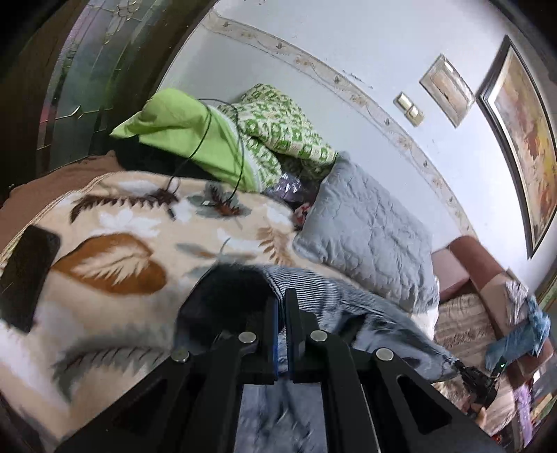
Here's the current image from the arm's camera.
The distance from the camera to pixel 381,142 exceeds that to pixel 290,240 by 10.0 in.
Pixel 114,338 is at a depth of 6.3 in.
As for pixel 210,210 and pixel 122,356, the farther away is pixel 210,210.
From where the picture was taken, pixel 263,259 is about 17.5 in away.
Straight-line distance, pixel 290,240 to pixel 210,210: 9.1 in.
